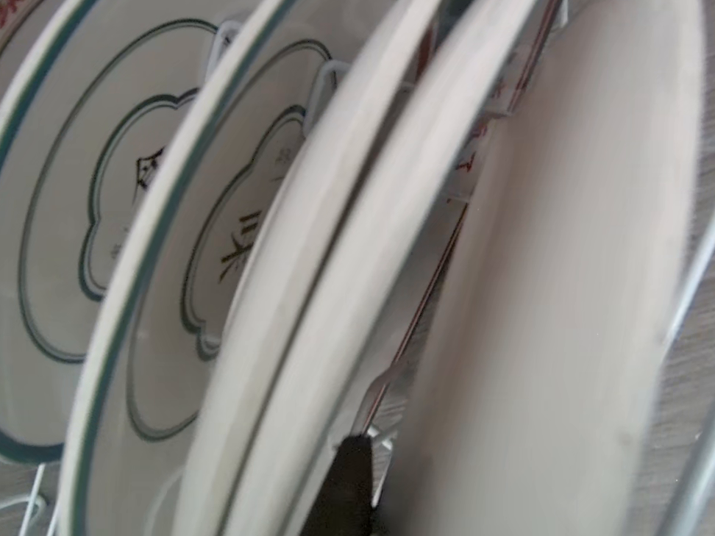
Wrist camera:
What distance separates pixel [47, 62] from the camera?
10.9 cm

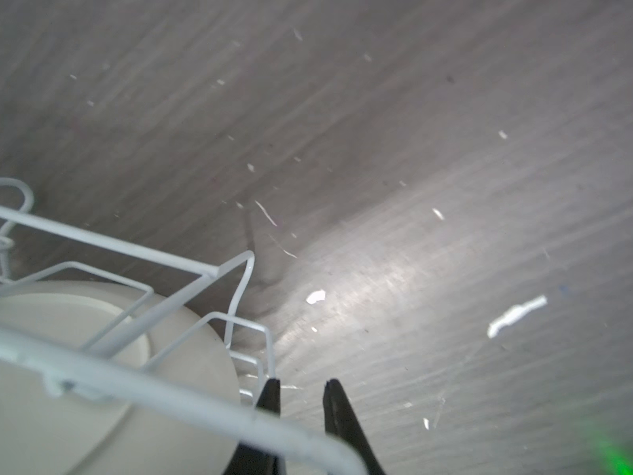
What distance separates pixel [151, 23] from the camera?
12.7 cm

